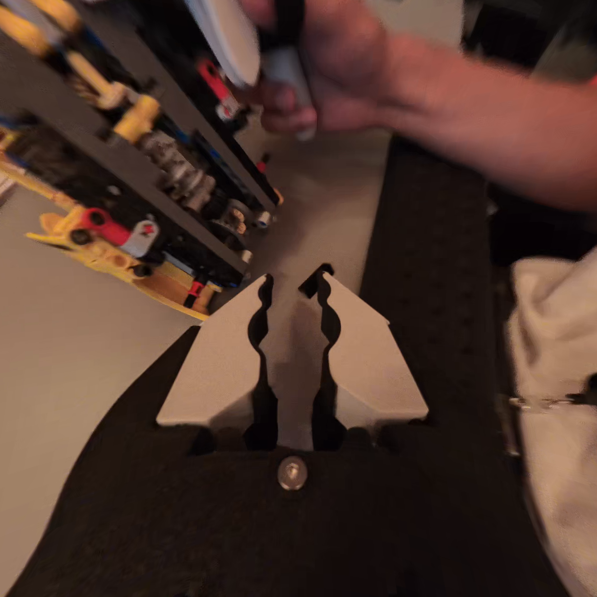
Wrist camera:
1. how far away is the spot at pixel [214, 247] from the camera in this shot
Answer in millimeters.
134
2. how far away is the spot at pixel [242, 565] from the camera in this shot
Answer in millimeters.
39
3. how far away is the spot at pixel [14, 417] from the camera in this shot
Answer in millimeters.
144
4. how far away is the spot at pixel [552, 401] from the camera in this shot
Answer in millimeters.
176
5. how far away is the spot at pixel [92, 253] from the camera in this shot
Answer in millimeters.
101
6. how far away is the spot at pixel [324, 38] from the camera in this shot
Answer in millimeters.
154
